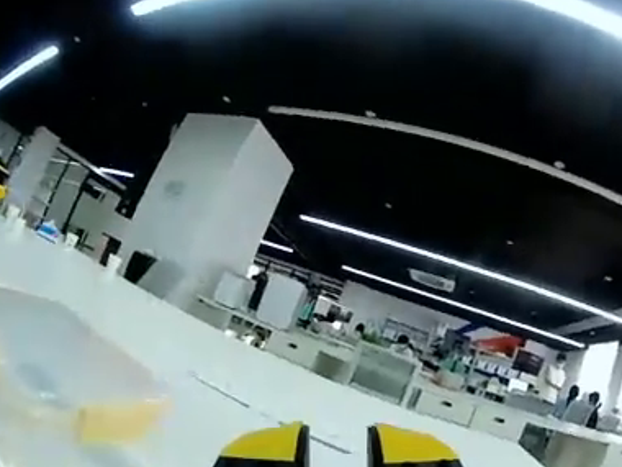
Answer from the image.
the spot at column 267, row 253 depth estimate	539.3 cm
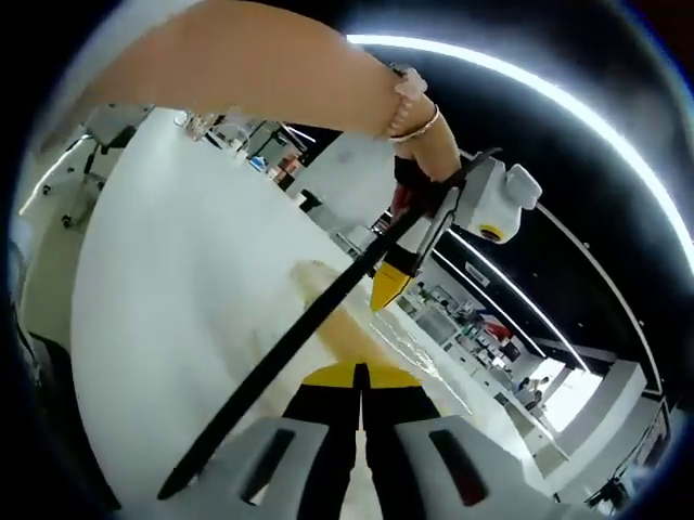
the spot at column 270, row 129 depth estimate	551.0 cm
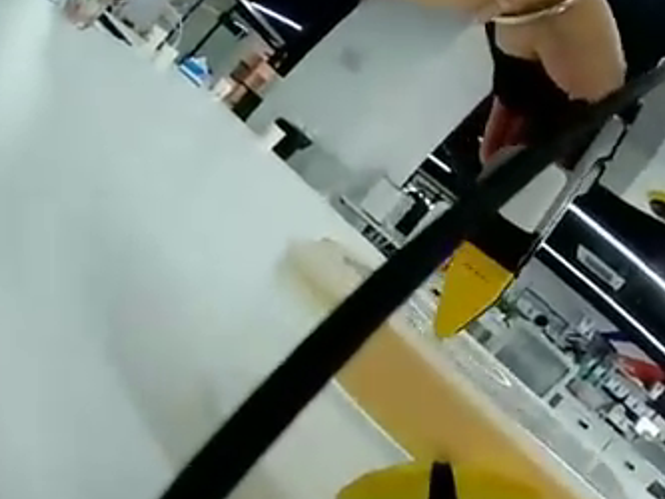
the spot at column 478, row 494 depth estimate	8.4 cm
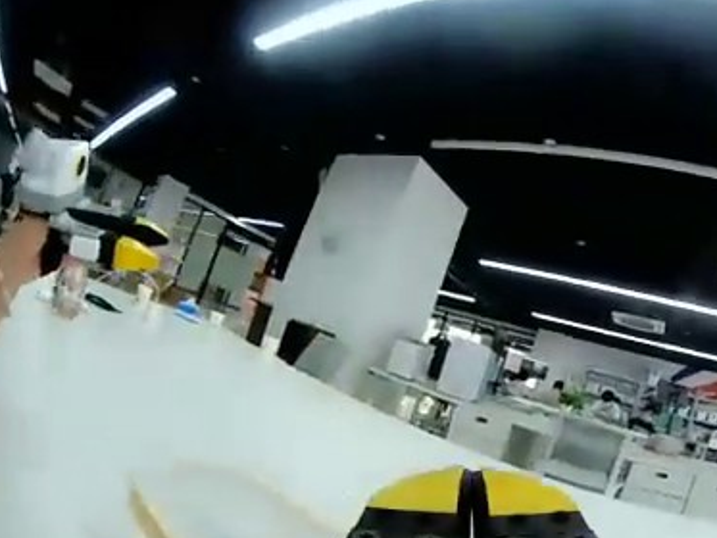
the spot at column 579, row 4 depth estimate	153.5 cm
